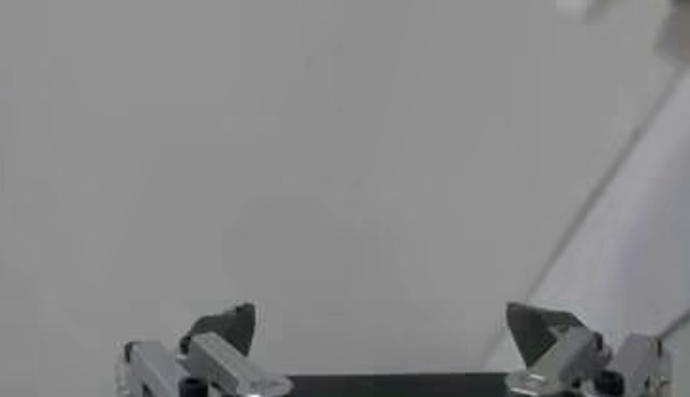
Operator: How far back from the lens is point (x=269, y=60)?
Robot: approx. 65.1 cm
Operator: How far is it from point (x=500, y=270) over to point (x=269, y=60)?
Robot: approx. 33.4 cm
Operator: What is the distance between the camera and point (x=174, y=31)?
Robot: approx. 65.1 cm
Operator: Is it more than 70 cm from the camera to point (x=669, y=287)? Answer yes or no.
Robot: no
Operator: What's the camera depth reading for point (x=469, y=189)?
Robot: approx. 66.5 cm
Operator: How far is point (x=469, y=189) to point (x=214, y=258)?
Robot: approx. 29.4 cm
